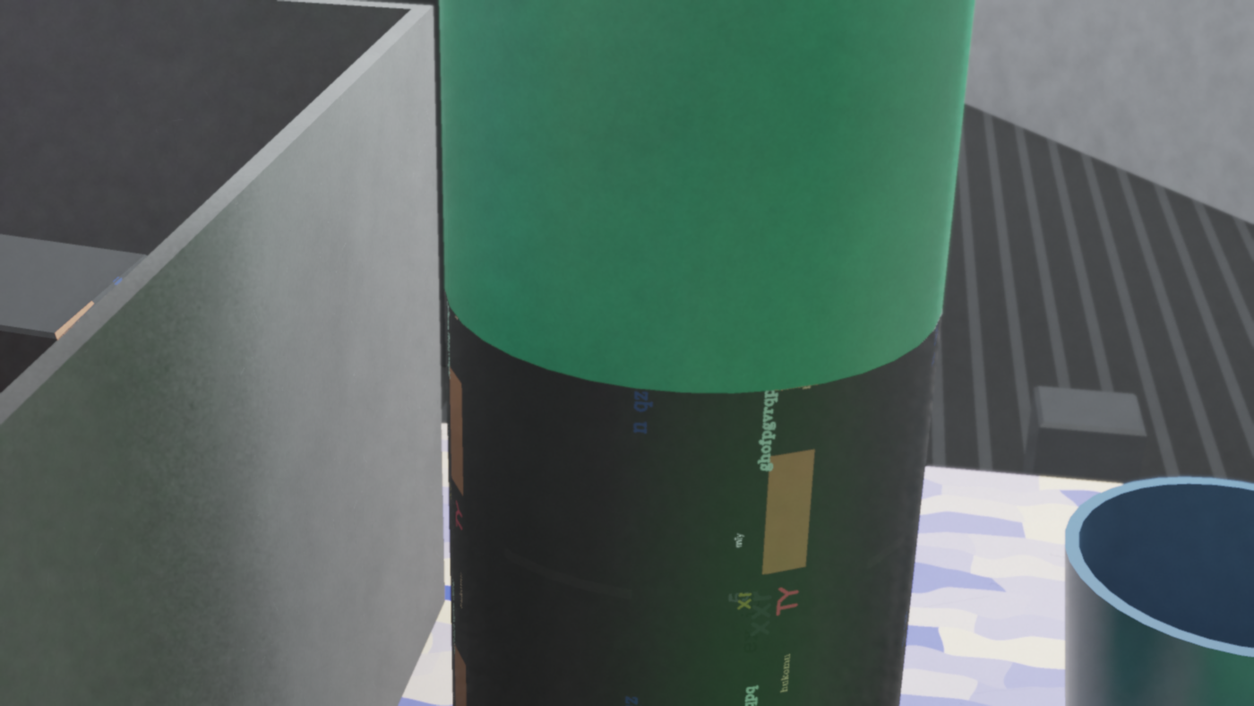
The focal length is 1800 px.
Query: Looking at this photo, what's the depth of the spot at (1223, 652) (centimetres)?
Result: 34.5
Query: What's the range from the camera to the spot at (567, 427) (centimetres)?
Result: 29.0
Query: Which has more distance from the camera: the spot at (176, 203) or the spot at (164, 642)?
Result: spot at (176, 203)
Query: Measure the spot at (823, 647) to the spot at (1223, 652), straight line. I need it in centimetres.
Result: 8.8
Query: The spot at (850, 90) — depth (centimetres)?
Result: 26.6
